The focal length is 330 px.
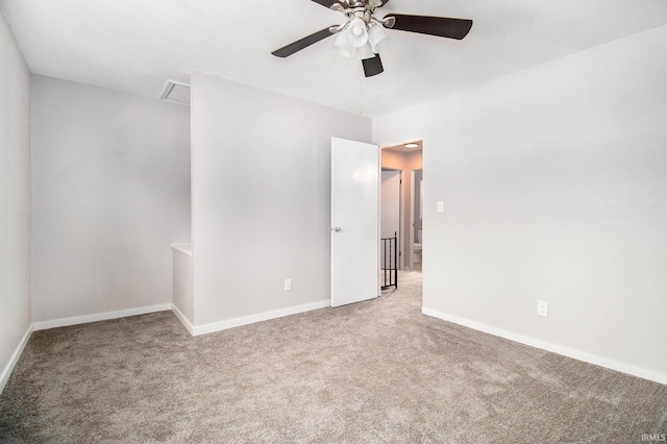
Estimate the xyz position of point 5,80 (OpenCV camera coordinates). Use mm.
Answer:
(-2168, -934, 2158)

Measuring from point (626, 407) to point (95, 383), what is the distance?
10.9 feet

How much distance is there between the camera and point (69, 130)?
3.26 metres

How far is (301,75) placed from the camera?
9.98 feet

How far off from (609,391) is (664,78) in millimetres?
2103

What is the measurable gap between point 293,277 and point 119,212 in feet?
6.61

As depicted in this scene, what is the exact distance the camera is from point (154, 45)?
8.27 ft

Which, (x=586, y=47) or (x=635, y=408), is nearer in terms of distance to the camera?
(x=635, y=408)

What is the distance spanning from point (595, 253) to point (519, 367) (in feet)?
3.41

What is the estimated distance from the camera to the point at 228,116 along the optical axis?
10.4 feet

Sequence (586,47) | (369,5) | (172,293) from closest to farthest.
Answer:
(369,5) < (586,47) < (172,293)

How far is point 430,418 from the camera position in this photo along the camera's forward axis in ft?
5.89

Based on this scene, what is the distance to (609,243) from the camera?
7.94 feet

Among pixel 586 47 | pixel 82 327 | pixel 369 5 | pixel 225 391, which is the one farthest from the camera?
pixel 82 327

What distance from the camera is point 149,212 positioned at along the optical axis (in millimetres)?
3723

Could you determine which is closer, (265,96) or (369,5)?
(369,5)

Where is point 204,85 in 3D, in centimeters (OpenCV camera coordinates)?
(-119, -126, 302)

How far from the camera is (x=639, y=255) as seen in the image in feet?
7.52

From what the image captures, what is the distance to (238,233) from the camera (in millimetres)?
3270

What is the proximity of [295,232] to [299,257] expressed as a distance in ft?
0.96

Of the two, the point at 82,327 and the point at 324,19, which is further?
the point at 82,327

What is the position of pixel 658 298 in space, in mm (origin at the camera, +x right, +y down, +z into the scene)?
(2215, 523, 2227)

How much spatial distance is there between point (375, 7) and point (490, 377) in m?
2.43
